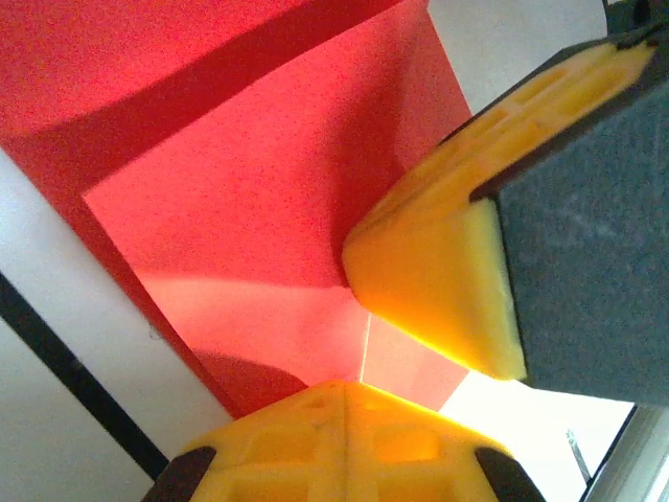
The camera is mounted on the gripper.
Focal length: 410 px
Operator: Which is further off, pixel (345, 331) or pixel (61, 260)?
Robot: Pixel (345, 331)
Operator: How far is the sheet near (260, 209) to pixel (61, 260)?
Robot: 3.5 cm
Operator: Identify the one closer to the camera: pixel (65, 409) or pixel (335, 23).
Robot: Pixel (65, 409)
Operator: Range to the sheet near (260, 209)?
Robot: 8.3 cm
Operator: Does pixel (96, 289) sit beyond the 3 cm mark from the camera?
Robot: Yes
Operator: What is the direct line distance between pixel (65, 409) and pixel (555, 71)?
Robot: 11.0 cm
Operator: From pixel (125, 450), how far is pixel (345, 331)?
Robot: 4.9 cm
